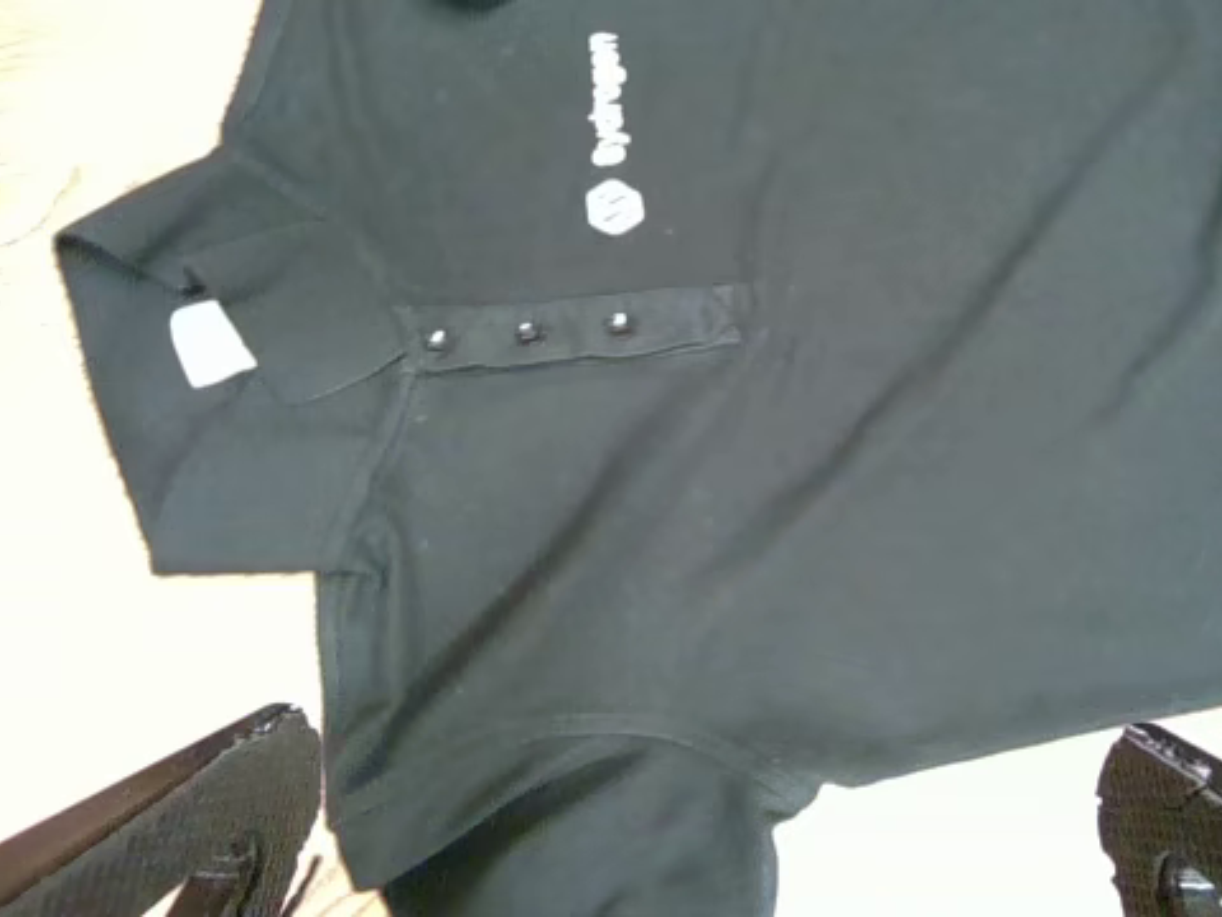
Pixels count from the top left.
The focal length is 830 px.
Input: Find the true width of the white neck tag.
Output: 0.026 metres.
Input: the depth at the white neck tag?
Output: 0.332 metres.
